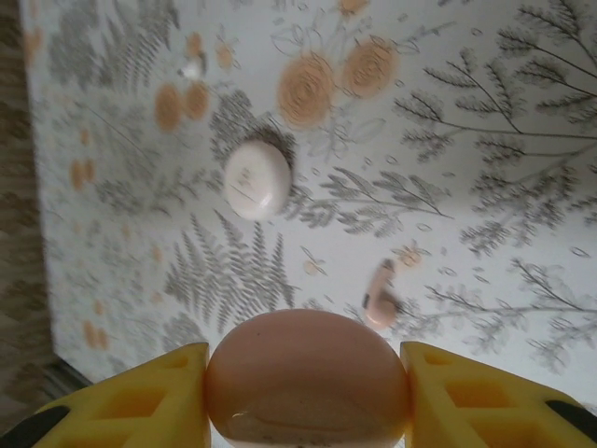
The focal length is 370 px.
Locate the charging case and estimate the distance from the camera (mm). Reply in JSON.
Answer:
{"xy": [308, 364], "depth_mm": 73}

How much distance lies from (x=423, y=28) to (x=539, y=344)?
14.7cm

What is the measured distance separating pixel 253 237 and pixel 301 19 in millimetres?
139

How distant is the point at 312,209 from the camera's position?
0.217 metres

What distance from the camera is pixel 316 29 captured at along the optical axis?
0.665ft

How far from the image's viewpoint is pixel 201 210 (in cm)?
28.7

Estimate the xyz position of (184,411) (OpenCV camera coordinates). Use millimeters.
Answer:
(-22, 35, 67)

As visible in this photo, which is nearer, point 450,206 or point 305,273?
point 450,206

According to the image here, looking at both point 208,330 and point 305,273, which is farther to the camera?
point 208,330

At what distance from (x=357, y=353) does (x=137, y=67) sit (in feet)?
1.121

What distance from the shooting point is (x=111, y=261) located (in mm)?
402

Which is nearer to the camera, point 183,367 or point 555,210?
point 183,367

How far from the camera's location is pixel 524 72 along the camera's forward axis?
5.65 inches

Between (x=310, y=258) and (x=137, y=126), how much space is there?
22.5cm

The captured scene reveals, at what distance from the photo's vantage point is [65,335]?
526mm

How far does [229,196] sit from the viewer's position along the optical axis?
0.768ft

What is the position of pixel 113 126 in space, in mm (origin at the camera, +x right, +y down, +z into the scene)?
(-191, -99, 368)

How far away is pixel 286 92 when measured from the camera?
22.1cm
